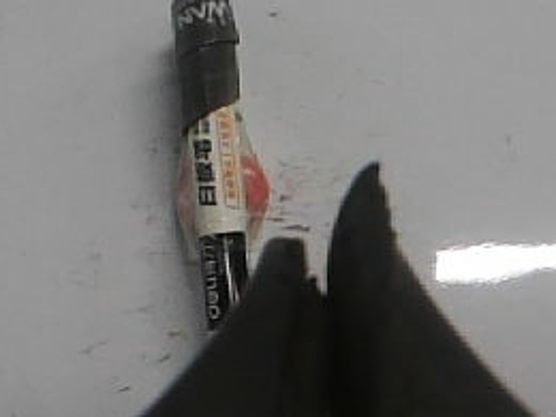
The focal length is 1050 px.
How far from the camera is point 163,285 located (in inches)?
13.72

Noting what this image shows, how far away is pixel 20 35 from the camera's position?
0.36m

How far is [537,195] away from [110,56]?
151 mm

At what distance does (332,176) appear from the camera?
0.35 m

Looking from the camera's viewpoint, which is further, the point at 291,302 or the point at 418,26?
the point at 418,26

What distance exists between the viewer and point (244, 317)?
102mm

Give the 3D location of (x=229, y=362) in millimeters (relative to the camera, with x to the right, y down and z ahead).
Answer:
(-4, 13, 92)

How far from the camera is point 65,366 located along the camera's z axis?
0.35 metres

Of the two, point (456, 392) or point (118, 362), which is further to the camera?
point (118, 362)

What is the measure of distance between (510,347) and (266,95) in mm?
113

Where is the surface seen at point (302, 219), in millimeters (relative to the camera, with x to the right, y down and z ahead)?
(8, 3, 348)

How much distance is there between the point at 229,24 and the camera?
1.088ft

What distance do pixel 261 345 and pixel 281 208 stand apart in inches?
9.97

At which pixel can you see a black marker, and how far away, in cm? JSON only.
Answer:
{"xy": [214, 184], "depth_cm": 32.5}

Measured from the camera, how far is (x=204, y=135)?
12.85 inches

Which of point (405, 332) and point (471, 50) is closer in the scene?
point (405, 332)

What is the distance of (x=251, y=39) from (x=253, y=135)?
3.3 centimetres

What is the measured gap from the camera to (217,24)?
32.8 cm
